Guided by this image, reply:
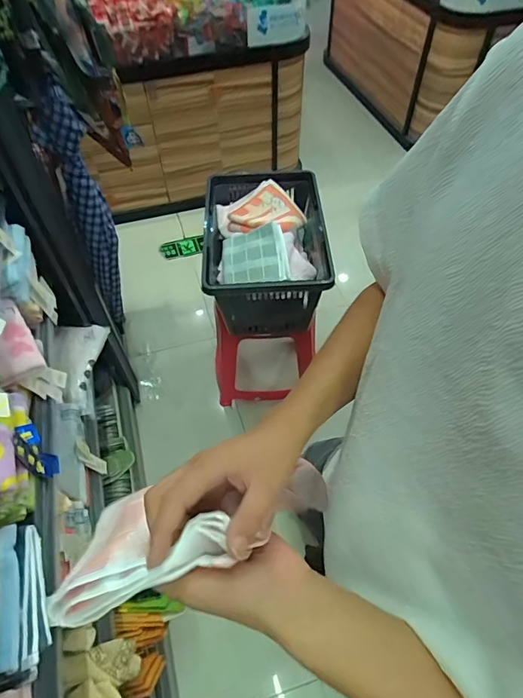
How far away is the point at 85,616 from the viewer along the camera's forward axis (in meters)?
0.32

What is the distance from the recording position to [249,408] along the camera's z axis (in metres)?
1.69

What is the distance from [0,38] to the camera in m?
0.92

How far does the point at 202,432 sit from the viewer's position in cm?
202.5

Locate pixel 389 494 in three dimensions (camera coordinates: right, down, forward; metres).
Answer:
(0.101, 0.115, 0.342)

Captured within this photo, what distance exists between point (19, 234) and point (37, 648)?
823 millimetres

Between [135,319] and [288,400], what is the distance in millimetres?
1870

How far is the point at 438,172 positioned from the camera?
0.978 ft

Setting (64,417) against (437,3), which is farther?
(437,3)

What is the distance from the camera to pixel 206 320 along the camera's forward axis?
92.23 inches

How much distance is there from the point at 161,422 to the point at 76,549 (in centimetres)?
101.9

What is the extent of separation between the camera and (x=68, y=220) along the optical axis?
112.9 centimetres

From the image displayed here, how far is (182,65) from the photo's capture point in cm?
202.8

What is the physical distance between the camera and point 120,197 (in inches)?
99.67

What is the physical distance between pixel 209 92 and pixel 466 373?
7.625ft

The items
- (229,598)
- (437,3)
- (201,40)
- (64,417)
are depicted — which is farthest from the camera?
(437,3)

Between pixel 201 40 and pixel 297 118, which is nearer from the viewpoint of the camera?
pixel 201 40

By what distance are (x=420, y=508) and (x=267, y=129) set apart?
2.57 metres

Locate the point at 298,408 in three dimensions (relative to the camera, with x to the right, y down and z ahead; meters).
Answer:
(0.034, 0.054, 0.391)

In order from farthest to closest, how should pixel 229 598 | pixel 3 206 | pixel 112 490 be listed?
pixel 112 490
pixel 3 206
pixel 229 598

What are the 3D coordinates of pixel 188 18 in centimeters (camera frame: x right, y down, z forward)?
(-31.9, -145.0, 190.8)

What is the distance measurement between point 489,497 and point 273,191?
1235mm
